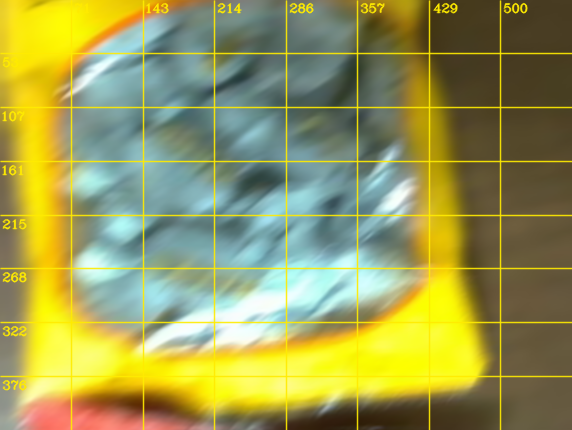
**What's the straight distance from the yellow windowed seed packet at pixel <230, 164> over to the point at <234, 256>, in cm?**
Roughly 2.0 centimetres

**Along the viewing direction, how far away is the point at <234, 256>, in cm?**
Roughly 14.1 centimetres

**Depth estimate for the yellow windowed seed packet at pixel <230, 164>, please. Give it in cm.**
Roughly 14.0 centimetres

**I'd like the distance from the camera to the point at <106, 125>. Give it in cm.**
Roughly 14.1 centimetres

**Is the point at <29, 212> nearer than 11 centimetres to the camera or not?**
No

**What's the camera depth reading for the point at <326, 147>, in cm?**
Roughly 13.9 centimetres

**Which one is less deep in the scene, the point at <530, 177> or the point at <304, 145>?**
The point at <304, 145>

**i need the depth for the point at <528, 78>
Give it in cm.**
Roughly 16.1 centimetres

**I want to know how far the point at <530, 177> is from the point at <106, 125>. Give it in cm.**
Roughly 10.1 centimetres

